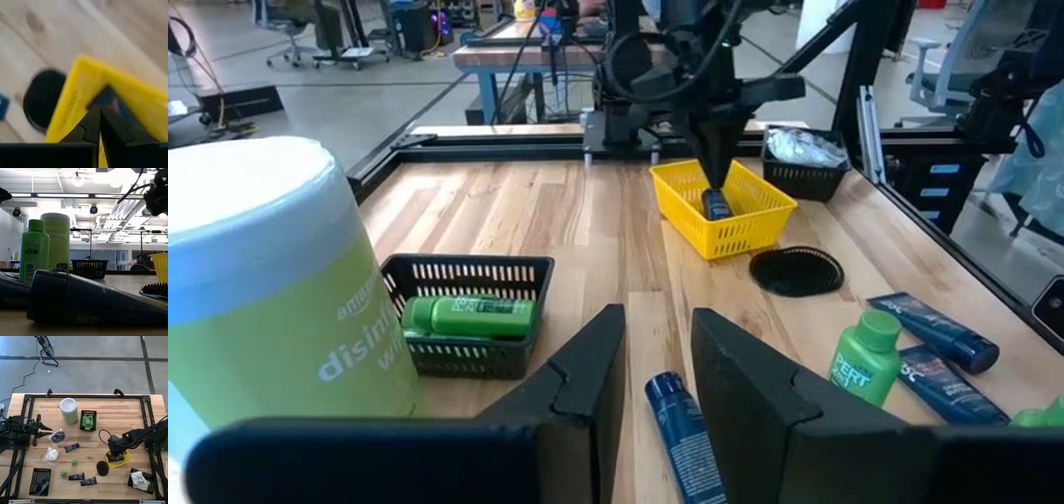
The navy tube at <679, 428> sits 8.5 inches from the gripper's fingertips.
